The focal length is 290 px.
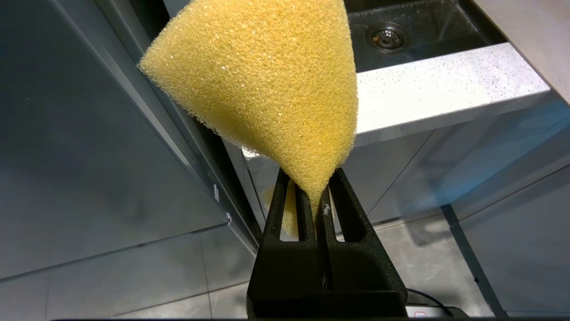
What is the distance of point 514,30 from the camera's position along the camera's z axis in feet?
1.592

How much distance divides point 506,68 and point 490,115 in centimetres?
7.3

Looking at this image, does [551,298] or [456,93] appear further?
[551,298]

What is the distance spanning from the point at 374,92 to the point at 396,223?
3.135 ft

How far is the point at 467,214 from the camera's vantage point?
1.047m

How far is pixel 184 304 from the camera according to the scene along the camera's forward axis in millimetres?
1058

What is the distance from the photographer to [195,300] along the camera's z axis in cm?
106.7

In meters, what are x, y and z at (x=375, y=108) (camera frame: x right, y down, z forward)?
(0.125, -0.078, 0.408)

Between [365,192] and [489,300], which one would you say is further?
[489,300]

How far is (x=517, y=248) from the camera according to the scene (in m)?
0.848

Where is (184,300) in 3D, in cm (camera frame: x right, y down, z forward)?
(-37.7, 50.5, 106.6)

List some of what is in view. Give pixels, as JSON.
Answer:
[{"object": "yellow sponge", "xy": [267, 84]}]

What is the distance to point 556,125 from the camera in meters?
0.594

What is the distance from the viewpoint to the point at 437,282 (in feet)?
3.685

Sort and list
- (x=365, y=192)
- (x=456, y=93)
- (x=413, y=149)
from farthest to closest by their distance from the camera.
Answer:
(x=365, y=192) > (x=413, y=149) > (x=456, y=93)

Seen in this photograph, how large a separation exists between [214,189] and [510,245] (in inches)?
36.70

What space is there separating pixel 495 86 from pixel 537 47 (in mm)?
142

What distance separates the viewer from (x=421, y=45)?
0.762 meters
